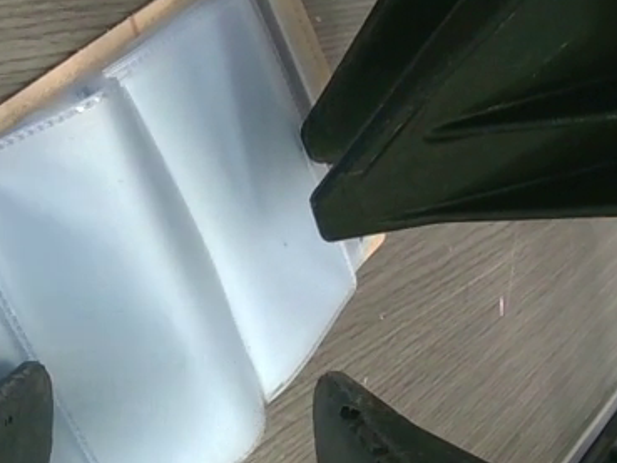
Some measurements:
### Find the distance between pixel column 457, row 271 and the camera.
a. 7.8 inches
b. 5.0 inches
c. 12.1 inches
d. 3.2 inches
c

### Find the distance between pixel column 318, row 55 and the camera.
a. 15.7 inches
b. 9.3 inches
b

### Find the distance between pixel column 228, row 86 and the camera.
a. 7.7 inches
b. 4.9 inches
a

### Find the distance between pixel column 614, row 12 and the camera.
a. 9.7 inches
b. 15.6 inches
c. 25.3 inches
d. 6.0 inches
d

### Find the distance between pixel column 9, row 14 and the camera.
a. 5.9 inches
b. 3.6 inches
a

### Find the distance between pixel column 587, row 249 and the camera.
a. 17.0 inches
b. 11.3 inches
a

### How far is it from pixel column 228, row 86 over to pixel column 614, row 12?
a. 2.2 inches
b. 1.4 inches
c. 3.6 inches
c

